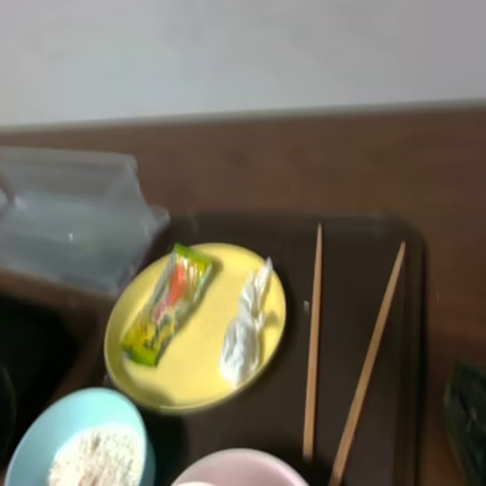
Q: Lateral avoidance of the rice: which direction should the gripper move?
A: right
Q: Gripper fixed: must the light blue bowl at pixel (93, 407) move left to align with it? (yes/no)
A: no
